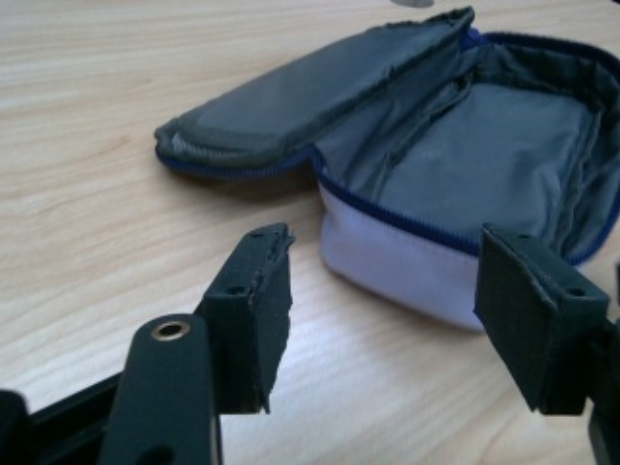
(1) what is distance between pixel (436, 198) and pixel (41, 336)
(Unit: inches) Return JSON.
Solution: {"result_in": 7.0}
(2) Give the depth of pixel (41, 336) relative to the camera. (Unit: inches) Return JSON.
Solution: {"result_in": 6.4}
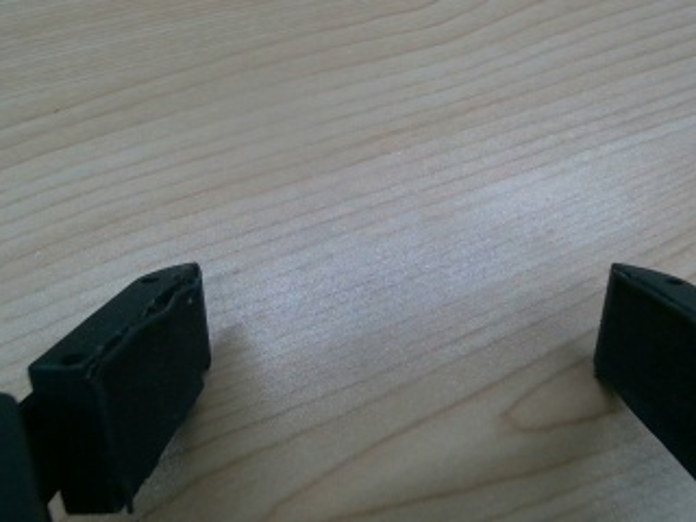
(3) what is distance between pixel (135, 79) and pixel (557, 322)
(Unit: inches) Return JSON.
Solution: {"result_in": 5.3}
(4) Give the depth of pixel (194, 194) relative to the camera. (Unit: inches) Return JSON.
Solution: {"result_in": 4.7}
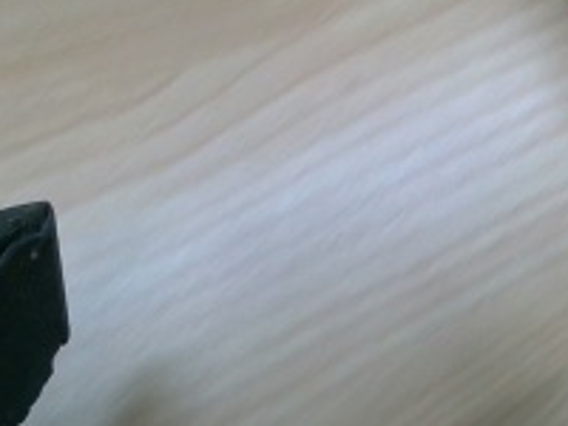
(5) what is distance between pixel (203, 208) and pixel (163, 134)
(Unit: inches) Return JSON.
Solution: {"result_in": 0.8}
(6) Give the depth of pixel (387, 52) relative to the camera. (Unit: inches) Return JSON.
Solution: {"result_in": 5.9}
